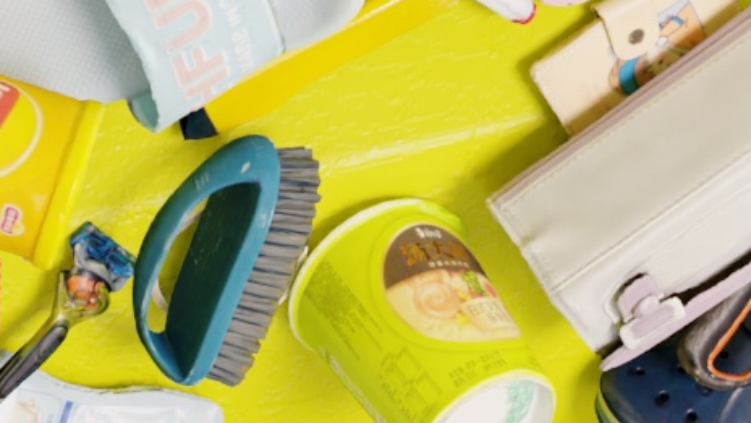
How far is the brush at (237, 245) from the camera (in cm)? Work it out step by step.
Edges: (270, 140), (165, 375)
Physical span parallel to the image plane ≈ 12.6 cm
Span in pixels = √((270 - 165)² + (375 - 140)²) = 257 px
Focal length ≈ 1490 px
Distance = focal length · physical span / span in pixels = 1490 · 12.6 / 257 = 73.1 cm
